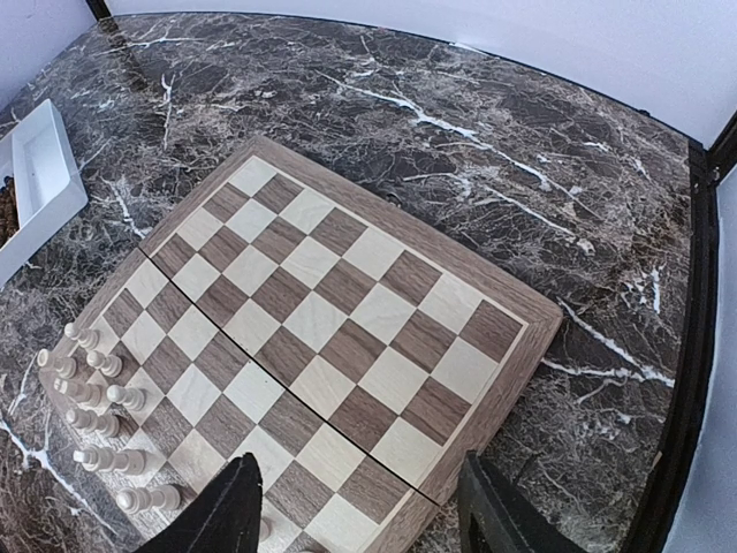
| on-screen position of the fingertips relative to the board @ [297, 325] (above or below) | Below. |
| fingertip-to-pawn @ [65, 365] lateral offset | Left by 22.0cm. |
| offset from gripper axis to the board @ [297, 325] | Left by 3.9cm and down by 4.6cm. |
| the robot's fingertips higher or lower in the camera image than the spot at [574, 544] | Higher. |
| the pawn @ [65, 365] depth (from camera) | 23.5cm. |
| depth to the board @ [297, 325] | 24.5cm. |
